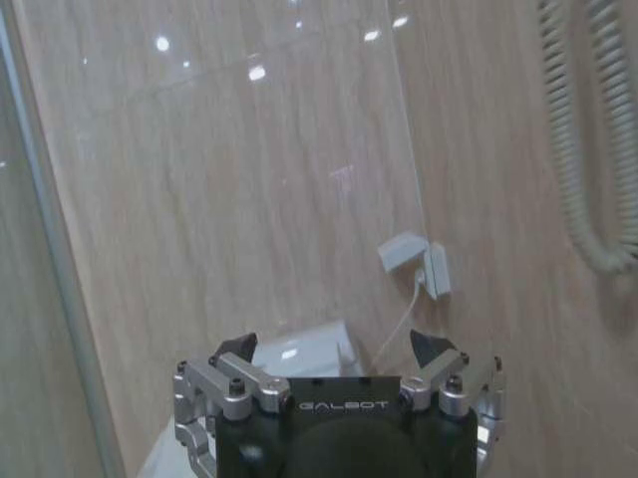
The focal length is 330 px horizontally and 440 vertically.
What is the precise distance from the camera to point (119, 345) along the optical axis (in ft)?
2.711

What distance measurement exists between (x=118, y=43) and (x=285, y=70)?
0.401 meters

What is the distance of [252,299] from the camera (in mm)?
812

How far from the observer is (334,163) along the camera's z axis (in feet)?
2.585

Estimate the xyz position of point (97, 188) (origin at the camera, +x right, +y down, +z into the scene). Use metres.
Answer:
(-0.551, -0.096, 0.799)

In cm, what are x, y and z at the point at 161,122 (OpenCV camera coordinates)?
(-38.5, -21.5, 78.8)

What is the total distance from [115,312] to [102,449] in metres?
0.274

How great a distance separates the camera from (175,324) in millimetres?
821

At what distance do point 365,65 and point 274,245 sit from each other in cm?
39.1

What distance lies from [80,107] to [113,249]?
0.873 feet

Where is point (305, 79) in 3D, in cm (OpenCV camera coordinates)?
(-3.6, -29.1, 77.7)

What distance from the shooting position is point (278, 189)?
0.795m

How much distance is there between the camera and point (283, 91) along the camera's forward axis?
2.558 feet

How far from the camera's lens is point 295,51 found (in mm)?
773

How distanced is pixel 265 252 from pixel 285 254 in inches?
1.95

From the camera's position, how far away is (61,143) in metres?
0.785

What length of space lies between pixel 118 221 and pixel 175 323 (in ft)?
0.777

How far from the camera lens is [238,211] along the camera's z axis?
31.56 inches
